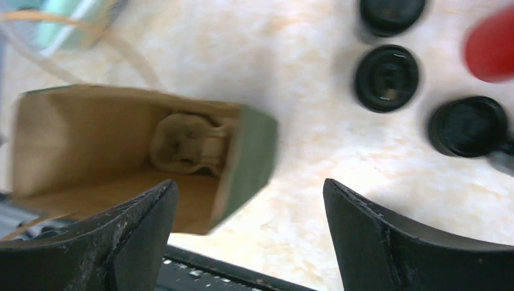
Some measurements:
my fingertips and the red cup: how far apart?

The red cup is 41.8 centimetres away.

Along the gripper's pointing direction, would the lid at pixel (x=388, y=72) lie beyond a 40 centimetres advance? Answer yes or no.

No

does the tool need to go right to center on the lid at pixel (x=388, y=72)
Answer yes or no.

Yes

